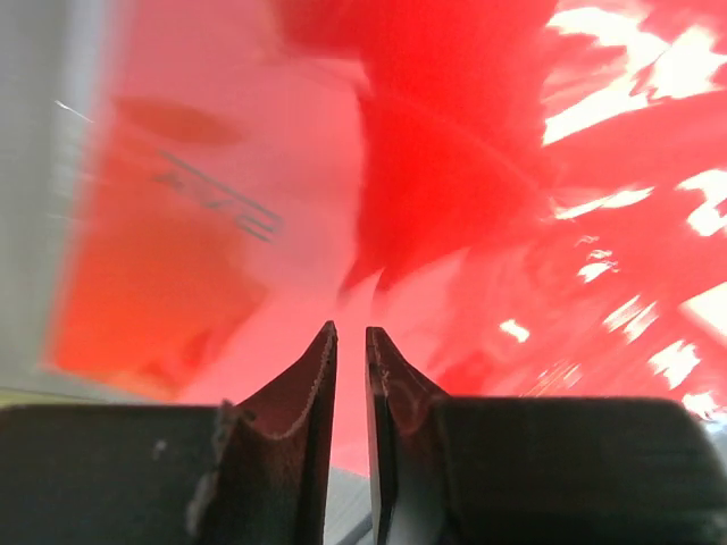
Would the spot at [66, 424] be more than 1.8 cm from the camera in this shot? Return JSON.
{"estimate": true}
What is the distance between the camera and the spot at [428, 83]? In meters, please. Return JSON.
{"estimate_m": 0.137}
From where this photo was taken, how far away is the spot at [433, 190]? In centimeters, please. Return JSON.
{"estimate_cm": 16.3}
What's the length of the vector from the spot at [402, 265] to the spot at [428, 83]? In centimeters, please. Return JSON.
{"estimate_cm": 7.4}
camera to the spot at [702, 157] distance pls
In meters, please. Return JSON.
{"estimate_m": 0.158}
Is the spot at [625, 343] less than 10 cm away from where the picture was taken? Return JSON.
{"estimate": false}
